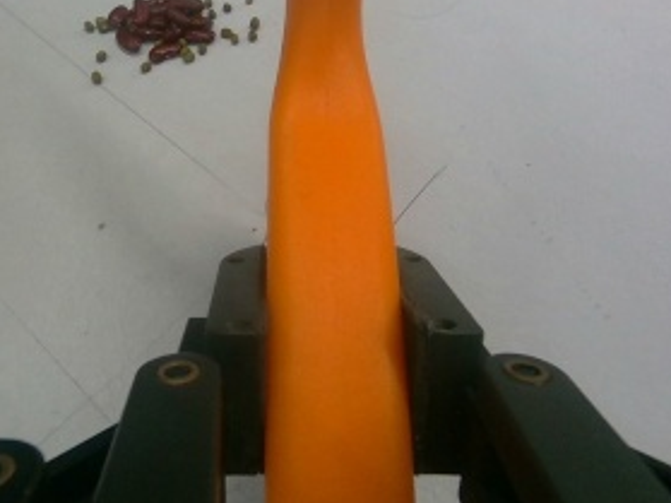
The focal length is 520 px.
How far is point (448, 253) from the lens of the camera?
20.9cm

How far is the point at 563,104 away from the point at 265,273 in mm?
210

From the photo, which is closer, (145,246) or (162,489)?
(162,489)

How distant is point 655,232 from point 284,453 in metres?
0.207

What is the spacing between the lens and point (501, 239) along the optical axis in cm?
21.6

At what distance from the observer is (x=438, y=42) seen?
26.8 centimetres

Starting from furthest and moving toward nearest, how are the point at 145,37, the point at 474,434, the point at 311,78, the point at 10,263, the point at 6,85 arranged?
the point at 145,37 → the point at 6,85 → the point at 10,263 → the point at 311,78 → the point at 474,434

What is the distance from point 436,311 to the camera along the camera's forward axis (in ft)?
0.271

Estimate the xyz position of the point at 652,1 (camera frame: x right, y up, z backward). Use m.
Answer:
(0.169, 0.134, -0.303)

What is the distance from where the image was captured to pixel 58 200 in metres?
0.197

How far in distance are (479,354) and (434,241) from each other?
135mm

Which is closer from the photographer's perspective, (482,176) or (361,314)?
(361,314)

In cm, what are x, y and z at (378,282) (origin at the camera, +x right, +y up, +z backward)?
(0.7, -0.5, -8.9)

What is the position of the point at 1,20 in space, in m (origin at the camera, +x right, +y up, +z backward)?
(-0.164, 0.114, -0.240)

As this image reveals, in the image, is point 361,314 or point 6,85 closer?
point 361,314

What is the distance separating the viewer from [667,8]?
30.2cm

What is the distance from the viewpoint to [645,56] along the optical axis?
0.918 ft

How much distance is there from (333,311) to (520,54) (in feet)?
0.760

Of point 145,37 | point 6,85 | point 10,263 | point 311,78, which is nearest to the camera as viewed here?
point 311,78

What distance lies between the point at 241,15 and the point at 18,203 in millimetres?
143

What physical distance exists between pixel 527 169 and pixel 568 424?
0.616ft

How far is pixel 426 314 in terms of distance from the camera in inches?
3.22

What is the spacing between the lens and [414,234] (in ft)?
0.693
